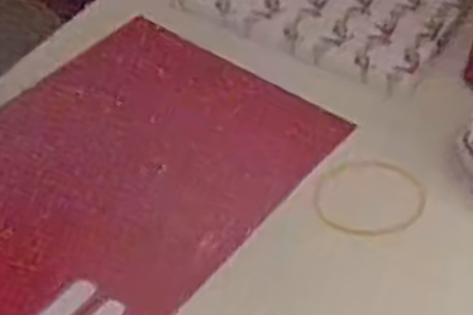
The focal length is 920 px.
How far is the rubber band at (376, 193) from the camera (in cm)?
51.0
